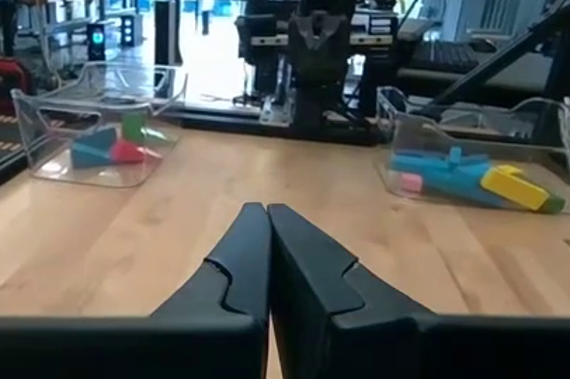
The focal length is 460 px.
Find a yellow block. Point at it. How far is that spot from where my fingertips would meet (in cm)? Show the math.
Where the fingertips would meet: pixel (261, 233), depth ≈ 11.0 cm
Yellow block: pixel (501, 181), depth ≈ 54.1 cm
Forward = object depth - fingertip depth = 54.1 - 11.0 = 43.1 cm
Right of the fingertips ≈ 32.8 cm
Down from the fingertips ≈ 1.4 cm
Total distance = sqrt(forward^2 + right^2 + down^2) = sqrt(43.1^2 + 32.8^2 + 1.4^2) = 54.2 cm
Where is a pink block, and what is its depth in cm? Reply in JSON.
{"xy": [410, 178], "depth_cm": 57.4}
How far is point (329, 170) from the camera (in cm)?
63.6
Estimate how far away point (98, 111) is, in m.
0.56
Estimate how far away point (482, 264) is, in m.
0.43
